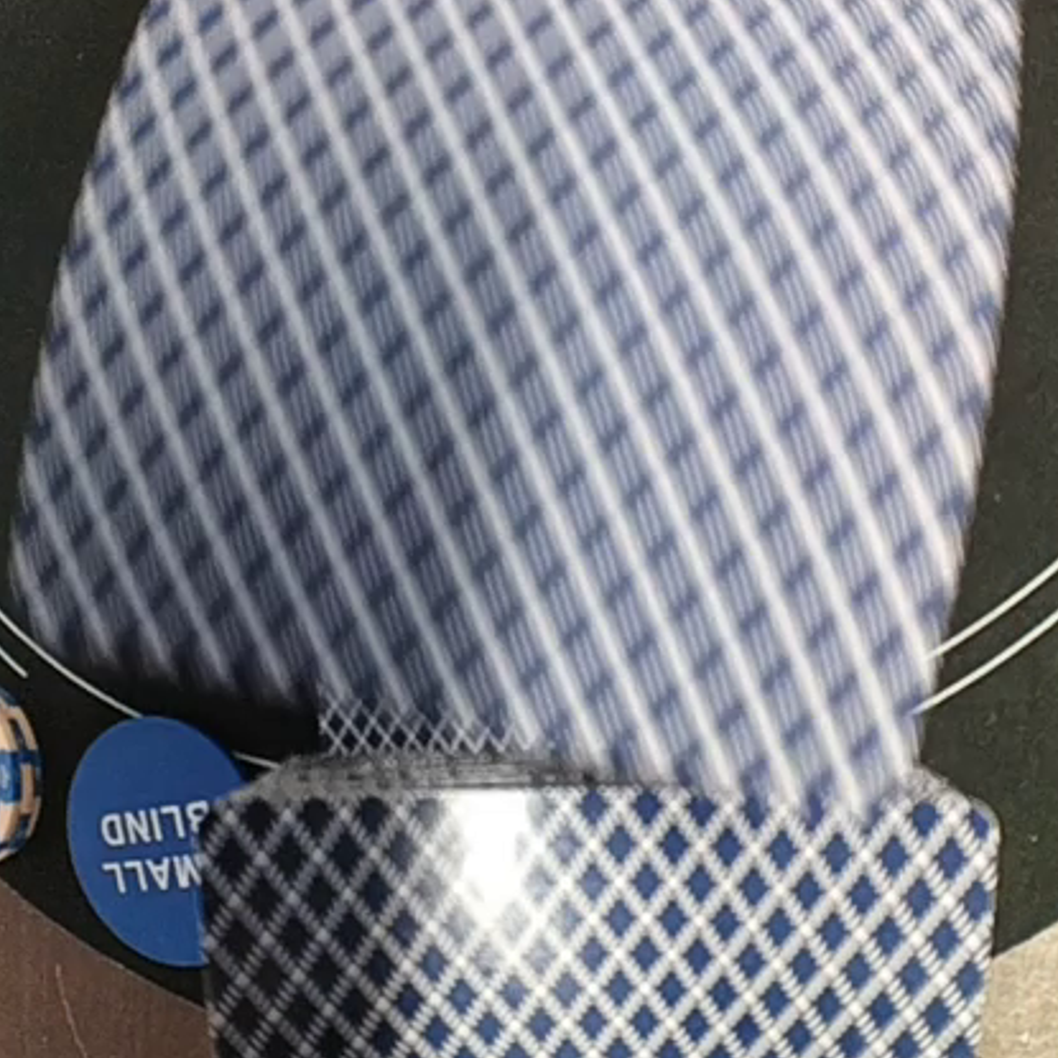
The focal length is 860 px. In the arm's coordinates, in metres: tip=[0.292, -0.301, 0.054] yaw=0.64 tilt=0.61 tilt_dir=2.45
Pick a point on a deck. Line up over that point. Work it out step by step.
Deck: at (605, 970)
Where the gripper would land: (597, 1006)
Gap right in the image ≈ 0.006 m
Gap up in the image ≈ 0.017 m
Image right, in the arm's axes = (cos(yaw), sin(yaw)) = (cos(0.64), sin(0.64)) = (0.802, 0.597)
Image up, in the arm's axes = (-sin(yaw), cos(yaw)) = (-0.597, 0.802)
Move = gap right · image right + gap up · image up = 0.006 · (0.802, 0.597) + 0.017 · (-0.597, 0.802) = (-0.005, 0.017) m
Goal = tip + move = (0.292, -0.301) + (-0.005, 0.017) = (0.287, -0.284) m
Distance to move = √((-0.005)² + 0.017²) = 0.018 m
Lined up to begin with (within 0.02 m)? 0.018 < 0.02, so yes
